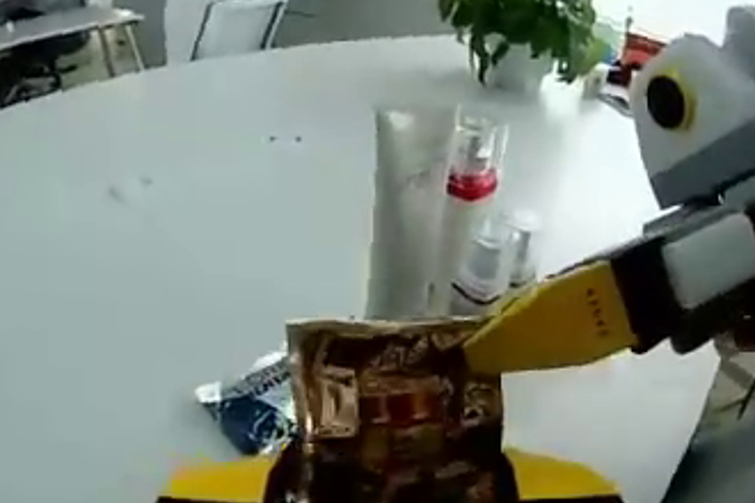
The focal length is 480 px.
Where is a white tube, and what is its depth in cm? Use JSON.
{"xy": [412, 138], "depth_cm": 26.4}
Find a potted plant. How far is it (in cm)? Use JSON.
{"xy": [525, 26], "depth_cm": 89.8}
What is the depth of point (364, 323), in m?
0.14
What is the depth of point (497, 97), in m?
0.98
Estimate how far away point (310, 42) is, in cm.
348.1
